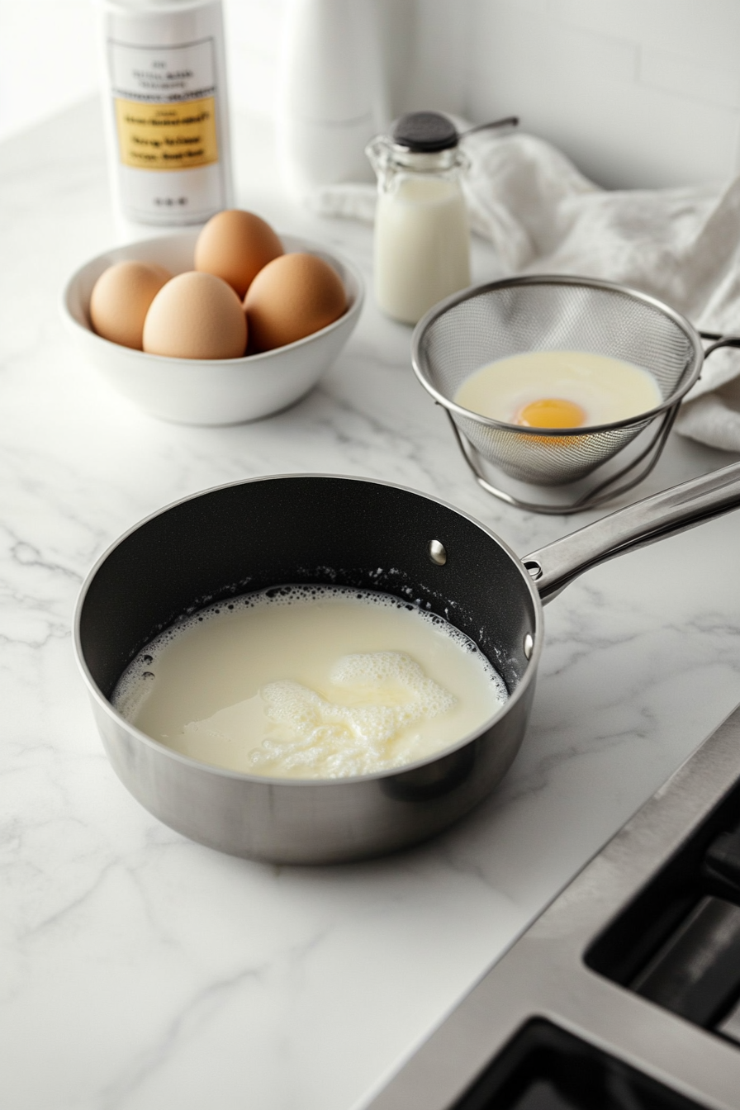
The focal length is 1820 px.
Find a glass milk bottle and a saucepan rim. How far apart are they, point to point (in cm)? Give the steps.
Glass milk bottle: at (419, 216), depth ≈ 92.0 cm
Saucepan rim: at (339, 778), depth ≈ 64.4 cm
Difference across the image ≈ 25.2 cm
Depth difference = 92.0 − 64.4 = 27.6 cm
Distance = √(difference across the image² + depth difference²) = √(25.2² + 27.6²) = 37.4 cm
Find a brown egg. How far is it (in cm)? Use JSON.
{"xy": [196, 320], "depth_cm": 83.8}
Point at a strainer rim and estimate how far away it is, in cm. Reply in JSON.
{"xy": [558, 281], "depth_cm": 90.0}
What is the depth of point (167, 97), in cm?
92.8
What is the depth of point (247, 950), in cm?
65.1
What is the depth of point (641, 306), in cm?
87.8
